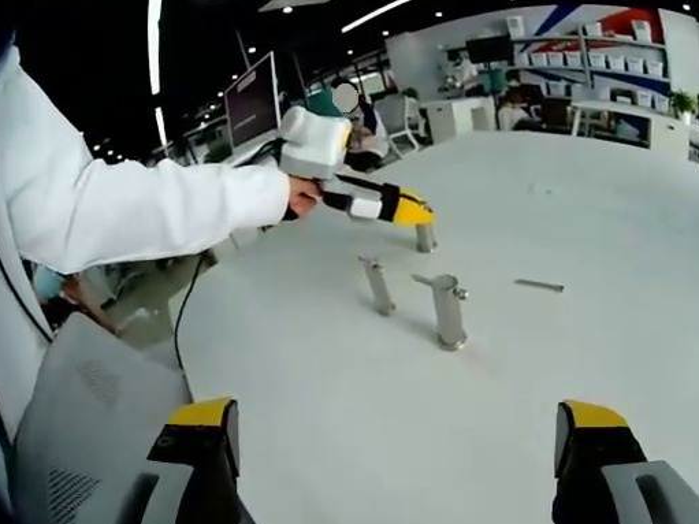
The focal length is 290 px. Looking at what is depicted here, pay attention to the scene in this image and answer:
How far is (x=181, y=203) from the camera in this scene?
0.249 m

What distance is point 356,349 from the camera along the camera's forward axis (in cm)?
25.8

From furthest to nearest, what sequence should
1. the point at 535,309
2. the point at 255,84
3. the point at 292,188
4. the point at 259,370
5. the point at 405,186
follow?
the point at 255,84 > the point at 405,186 > the point at 292,188 > the point at 259,370 > the point at 535,309

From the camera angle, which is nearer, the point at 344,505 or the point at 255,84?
the point at 344,505

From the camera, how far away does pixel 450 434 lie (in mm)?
161

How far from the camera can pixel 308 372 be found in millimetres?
251

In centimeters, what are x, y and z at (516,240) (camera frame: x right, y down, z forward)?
(20.8, -3.0, 32.1)

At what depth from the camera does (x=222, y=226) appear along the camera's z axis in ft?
0.921

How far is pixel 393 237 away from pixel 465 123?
10.870 feet

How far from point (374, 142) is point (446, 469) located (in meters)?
2.440

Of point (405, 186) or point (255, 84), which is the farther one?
point (255, 84)

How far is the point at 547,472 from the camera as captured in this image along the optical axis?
10.9cm

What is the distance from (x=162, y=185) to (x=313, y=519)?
307mm

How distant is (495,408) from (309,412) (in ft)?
0.472

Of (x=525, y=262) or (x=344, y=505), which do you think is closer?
(x=344, y=505)

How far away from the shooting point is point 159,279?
300.0 cm

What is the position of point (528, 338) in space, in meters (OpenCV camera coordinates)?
(0.146, 0.062, 0.201)

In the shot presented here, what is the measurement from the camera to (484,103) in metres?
3.045

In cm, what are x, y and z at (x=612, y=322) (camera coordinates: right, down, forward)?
(22.7, 5.0, 17.2)

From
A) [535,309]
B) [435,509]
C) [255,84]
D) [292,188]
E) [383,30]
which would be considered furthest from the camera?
[383,30]

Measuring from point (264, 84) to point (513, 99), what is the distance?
409.1cm

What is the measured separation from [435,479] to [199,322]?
0.382 meters

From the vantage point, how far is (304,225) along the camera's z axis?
58.4 centimetres
